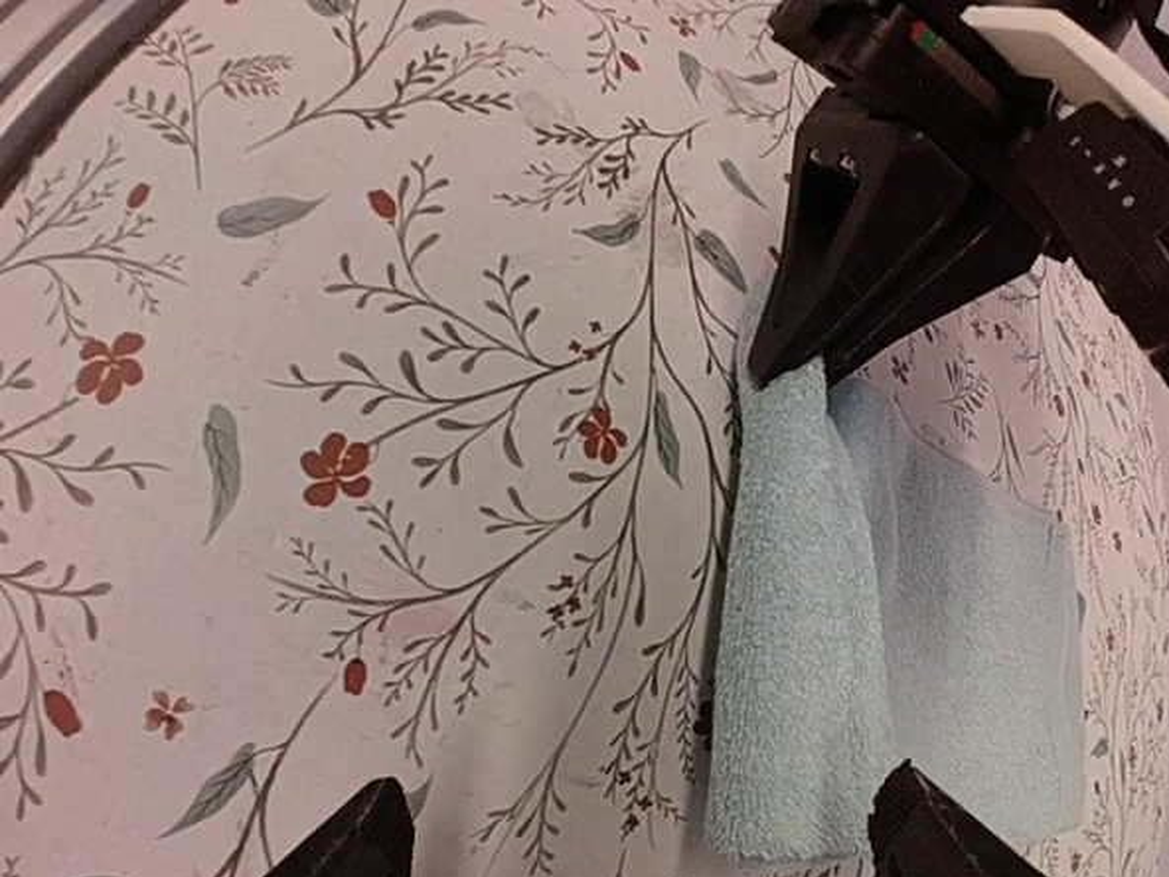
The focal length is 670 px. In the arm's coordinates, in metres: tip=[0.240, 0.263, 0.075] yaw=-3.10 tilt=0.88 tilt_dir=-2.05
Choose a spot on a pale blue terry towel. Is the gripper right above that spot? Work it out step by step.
Pale blue terry towel: at (901, 623)
Going straight down, the gripper lands at: (497, 760)
Gap right in the image ≈ 0.150 m
Gap up in the image ≈ 0.034 m
Image right, in the arm's axes = (cos(yaw), sin(yaw)) = (cos(-3.10), sin(-3.10)) = (-0.999, -0.042)
Image up, in the arm's axes = (-sin(yaw), cos(yaw)) = (0.042, -0.999)
Move = gap right × image right + gap up × image up = 0.150 × (-0.999, -0.042) + 0.034 × (0.042, -0.999) = (-0.148, -0.040) m
New position = tip + move = (0.240, 0.263) + (-0.148, -0.040) = (0.092, 0.223) m
Distance to move = √((-0.148)² + (-0.040)²) = 0.153 m
Lined up (within 0.02 m)? 0.153 ≥ 0.02, so no
